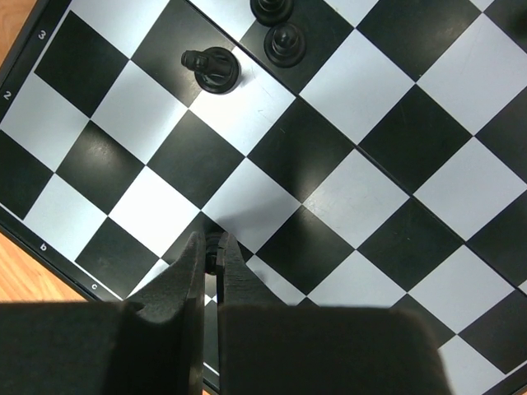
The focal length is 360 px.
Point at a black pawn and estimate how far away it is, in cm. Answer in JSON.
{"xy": [285, 39], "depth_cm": 13.1}
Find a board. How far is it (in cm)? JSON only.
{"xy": [382, 160], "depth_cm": 14.4}
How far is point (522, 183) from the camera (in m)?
0.141
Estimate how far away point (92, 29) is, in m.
0.145
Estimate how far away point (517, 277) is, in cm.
15.1
